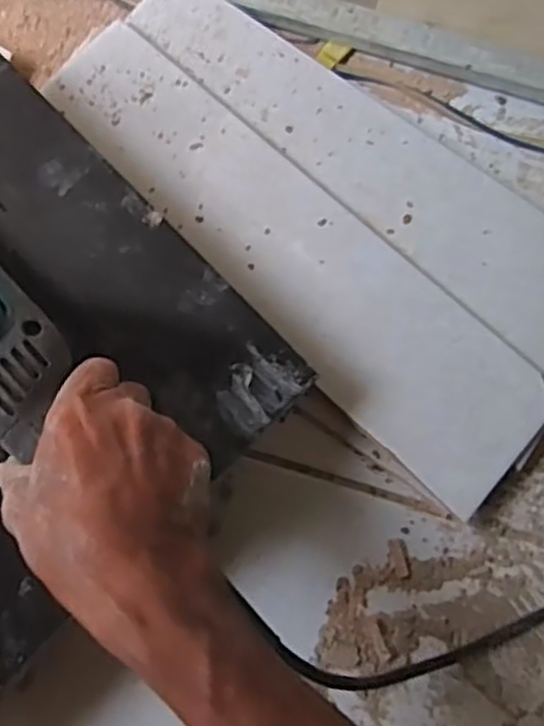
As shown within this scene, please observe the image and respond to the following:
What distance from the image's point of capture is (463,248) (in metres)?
0.498

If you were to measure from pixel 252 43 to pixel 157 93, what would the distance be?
8.2cm

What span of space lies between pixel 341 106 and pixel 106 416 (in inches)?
11.75

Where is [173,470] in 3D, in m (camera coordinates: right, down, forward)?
(-0.045, 0.048, 0.342)

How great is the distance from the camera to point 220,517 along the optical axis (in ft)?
1.596

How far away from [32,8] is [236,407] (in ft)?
1.191

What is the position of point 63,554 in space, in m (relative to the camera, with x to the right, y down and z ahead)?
(-0.085, 0.078, 0.310)

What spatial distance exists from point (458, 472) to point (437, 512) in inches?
1.61

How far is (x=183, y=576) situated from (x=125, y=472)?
50 mm

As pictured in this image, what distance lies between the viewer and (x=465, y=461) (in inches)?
18.32

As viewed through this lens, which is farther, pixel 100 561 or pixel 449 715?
pixel 449 715

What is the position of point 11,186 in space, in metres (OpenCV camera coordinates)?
(-0.152, -0.104, 0.426)

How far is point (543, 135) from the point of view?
0.537 m

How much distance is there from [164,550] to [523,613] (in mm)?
277

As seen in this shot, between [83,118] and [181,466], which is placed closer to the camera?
[181,466]

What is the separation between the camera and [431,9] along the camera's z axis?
52.5 centimetres

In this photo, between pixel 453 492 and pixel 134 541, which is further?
pixel 453 492

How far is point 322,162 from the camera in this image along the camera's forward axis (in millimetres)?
503

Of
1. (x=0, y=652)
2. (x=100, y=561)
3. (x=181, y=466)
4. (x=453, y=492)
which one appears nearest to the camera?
(x=100, y=561)

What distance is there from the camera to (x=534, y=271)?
496 millimetres

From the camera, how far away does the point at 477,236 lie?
1.643 ft

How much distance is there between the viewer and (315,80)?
1.688ft

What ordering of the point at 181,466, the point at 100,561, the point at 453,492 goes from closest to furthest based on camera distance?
the point at 100,561 < the point at 181,466 < the point at 453,492
